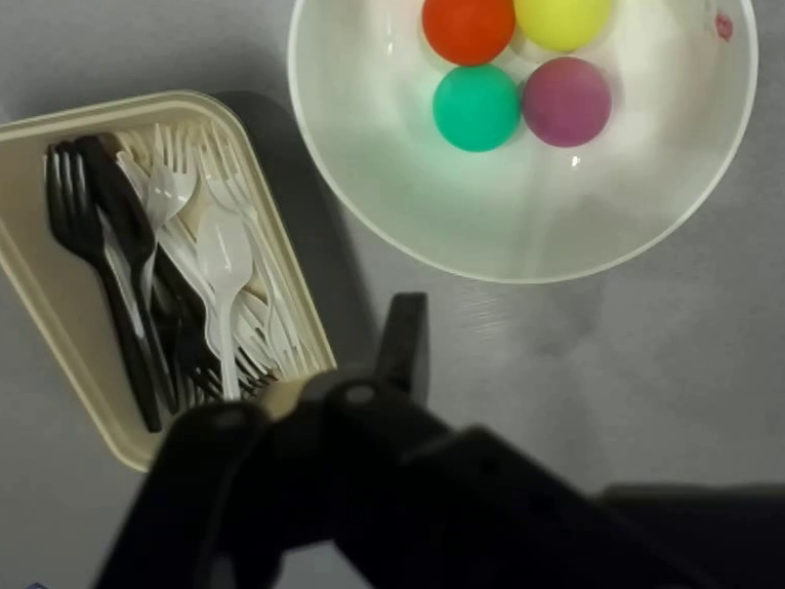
Say the depth of the purple ball seen at (567, 89).
32.3 centimetres

What's the actual width across the purple ball seen at (567, 89)?
3.9 centimetres

Which is farther from the spot the photo was taken from, the orange-red ball seen at (466, 2) or the round white bowl seen at (531, 212)?
the round white bowl

what's the real distance the round white bowl seen at (531, 212) to the green ball seen at (476, 97)
6.3 centimetres

In the real world, how wide is the green ball seen at (476, 97)?
3.8 centimetres

What's the camera depth reading for the green ball seen at (476, 97)?
32.7 centimetres

